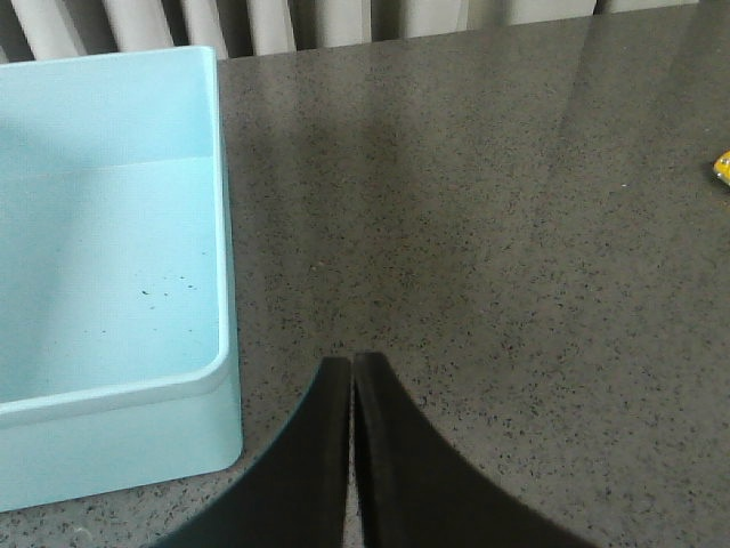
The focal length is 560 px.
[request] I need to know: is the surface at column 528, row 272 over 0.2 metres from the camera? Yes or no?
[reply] yes
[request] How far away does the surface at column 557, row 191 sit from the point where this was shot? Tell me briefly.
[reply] Around 0.475 metres.
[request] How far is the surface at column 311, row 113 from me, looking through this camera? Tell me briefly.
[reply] Roughly 0.568 metres.
